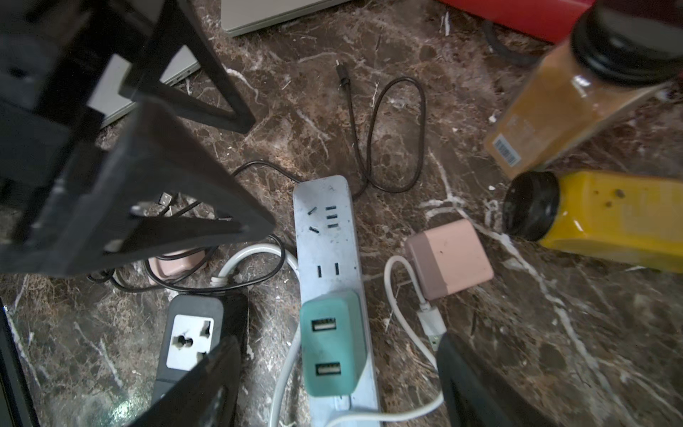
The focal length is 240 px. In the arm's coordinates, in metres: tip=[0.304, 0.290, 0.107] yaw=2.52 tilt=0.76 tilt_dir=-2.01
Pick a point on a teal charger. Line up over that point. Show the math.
Teal charger: pixel (333, 335)
Spot straight below the gripper: (348, 338)
Error right in the image ≈ -0.007 m
Error up in the image ≈ 0.000 m
Image right, in the arm's axes = (cos(yaw), sin(yaw)) = (cos(2.52), sin(2.52)) = (-0.813, 0.582)
Image up, in the arm's axes = (-sin(yaw), cos(yaw)) = (-0.582, -0.813)
Move = error right × image right + error up × image up = -0.007 × (-0.813, 0.582) + 0.000 × (-0.582, -0.813) = (0.006, -0.004) m
New position = tip + move = (0.304, 0.290) + (0.006, -0.004) = (0.310, 0.286) m
Length of the move = √(0.006² + (-0.004)²) = 0.007 m
Lined up already (within 0.02 m)? 0.007 < 0.02, so yes
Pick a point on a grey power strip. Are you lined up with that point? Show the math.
Grey power strip: pixel (323, 205)
Spot straight below the gripper: (348, 338)
Error right in the image ≈ -0.025 m
Error up in the image ≈ 0.076 m
Image right, in the arm's axes = (cos(yaw), sin(yaw)) = (cos(2.52), sin(2.52)) = (-0.813, 0.582)
Image up, in the arm's axes = (-sin(yaw), cos(yaw)) = (-0.582, -0.813)
Move = error right × image right + error up × image up = -0.025 × (-0.813, 0.582) + 0.076 × (-0.582, -0.813) = (-0.024, -0.076) m
New position = tip + move = (0.304, 0.290) + (-0.024, -0.076) = (0.280, 0.214) m
Length of the move = √((-0.024)² + (-0.076)²) = 0.080 m
Lined up (within 0.02 m)? 0.080 ≥ 0.02, so no
